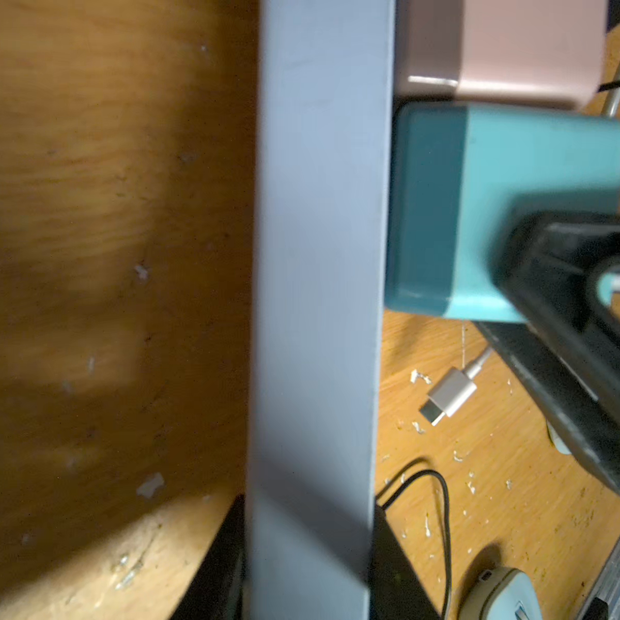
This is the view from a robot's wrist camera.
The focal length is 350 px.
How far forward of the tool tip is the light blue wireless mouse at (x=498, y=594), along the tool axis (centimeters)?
4.7 centimeters

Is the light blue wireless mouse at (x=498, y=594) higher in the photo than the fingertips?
no

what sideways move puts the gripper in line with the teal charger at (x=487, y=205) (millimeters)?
right 37 millimeters

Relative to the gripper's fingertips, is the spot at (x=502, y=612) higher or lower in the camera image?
lower

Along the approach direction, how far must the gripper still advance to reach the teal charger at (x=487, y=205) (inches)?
0.3 inches

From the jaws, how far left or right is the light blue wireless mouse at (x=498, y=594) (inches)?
right 4.5 inches

